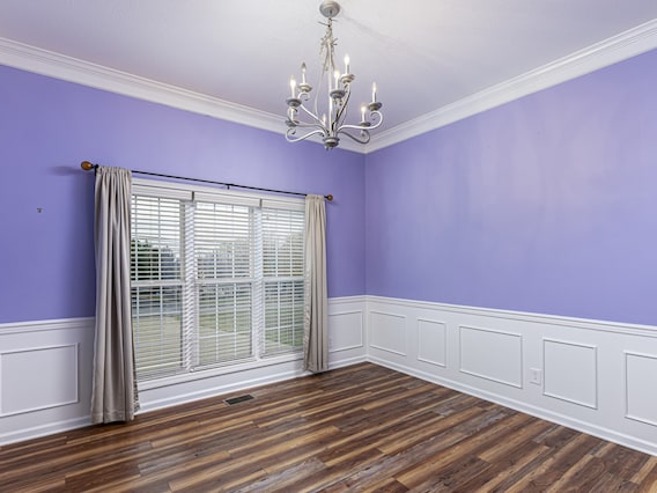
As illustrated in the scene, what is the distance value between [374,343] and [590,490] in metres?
2.89

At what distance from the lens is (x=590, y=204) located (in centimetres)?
306

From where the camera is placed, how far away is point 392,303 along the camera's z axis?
15.6 ft

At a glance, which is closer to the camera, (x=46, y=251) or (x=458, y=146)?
(x=46, y=251)

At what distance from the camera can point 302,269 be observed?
4.56 metres

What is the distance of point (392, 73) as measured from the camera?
333cm

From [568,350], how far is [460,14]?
2.72m

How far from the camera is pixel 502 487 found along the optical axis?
2338mm

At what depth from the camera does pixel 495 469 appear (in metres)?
2.54

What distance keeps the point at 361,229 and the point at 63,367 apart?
3549mm

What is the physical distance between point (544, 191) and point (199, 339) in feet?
11.5

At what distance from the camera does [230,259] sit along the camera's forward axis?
13.1ft

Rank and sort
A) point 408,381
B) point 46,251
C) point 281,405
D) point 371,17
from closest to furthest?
point 371,17
point 46,251
point 281,405
point 408,381

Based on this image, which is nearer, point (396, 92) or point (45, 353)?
point (45, 353)

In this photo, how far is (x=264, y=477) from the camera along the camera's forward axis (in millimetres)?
2434

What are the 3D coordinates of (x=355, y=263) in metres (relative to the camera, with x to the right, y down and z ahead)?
(0.36, 0.22, 5.08)

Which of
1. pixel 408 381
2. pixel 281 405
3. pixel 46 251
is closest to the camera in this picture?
pixel 46 251

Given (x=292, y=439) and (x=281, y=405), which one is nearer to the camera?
(x=292, y=439)

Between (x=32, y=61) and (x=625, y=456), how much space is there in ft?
17.4

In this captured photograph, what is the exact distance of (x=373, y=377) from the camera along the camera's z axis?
14.4 feet

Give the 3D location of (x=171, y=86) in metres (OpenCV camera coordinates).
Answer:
(-1.47, -1.50, 3.55)

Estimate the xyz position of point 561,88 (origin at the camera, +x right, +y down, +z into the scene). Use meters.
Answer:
(1.97, -1.33, 3.24)

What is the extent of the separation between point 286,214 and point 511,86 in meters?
2.61
